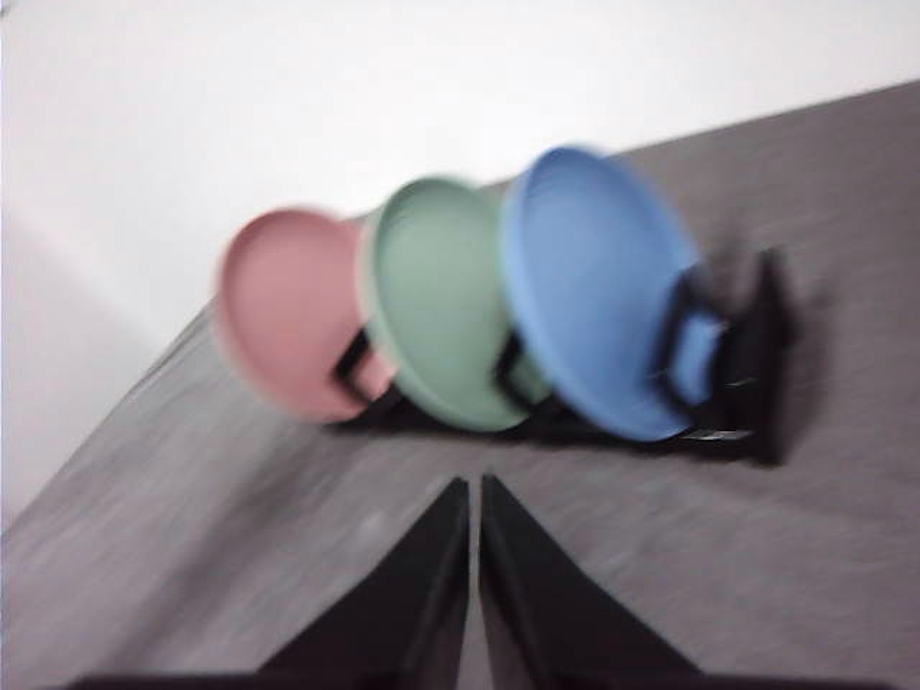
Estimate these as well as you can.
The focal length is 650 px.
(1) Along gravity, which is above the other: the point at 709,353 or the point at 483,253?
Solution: point at 483,253
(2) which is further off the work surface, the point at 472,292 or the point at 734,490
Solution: point at 472,292
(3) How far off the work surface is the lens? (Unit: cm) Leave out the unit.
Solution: 36.1
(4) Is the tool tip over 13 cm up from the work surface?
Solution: yes
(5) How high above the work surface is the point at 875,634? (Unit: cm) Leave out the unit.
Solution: 0.0
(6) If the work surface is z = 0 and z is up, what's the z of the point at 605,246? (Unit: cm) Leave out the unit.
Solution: 10.8
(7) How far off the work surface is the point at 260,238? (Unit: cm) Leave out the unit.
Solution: 17.9
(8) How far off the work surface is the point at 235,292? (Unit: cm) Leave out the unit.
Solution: 16.5
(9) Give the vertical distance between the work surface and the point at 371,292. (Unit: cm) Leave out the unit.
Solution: 17.1
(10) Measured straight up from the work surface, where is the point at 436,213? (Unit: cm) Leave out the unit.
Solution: 15.6
